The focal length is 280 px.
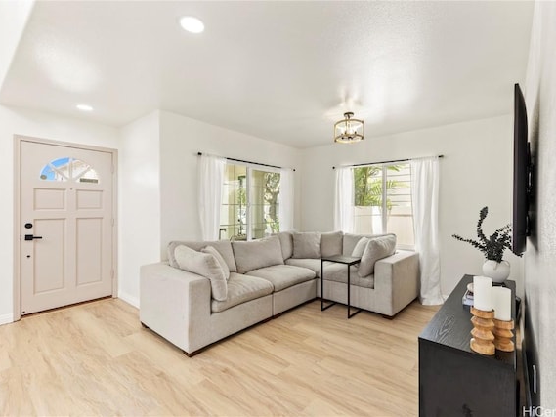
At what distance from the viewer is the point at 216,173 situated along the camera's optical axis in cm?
386

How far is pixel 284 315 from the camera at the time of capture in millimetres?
3367

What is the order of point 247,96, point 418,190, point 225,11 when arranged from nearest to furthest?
1. point 225,11
2. point 247,96
3. point 418,190

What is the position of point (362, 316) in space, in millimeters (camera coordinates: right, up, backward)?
(1005, -1289, -3305)

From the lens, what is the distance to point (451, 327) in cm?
148

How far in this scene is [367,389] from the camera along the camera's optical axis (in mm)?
1984

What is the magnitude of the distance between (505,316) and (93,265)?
4.42 metres

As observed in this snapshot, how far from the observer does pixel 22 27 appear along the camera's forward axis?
6.24ft

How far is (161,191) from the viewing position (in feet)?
11.0

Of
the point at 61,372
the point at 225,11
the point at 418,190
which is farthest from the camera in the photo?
the point at 418,190

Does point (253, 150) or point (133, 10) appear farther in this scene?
point (253, 150)

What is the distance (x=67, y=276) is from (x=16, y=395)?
6.35ft

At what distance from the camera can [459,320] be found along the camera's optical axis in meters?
1.59

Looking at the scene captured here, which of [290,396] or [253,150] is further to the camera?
[253,150]

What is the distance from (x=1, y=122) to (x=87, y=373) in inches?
114

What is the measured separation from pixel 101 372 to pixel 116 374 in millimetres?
135

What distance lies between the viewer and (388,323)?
3105mm

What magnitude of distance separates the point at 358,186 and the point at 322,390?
331cm

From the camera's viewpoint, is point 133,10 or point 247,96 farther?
point 247,96

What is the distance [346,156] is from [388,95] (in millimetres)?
1999

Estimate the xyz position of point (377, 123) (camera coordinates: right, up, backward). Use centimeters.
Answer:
(133, 113, -369)

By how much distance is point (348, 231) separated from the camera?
183 inches

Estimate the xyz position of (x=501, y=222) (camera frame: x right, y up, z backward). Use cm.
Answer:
(274, -17, -332)
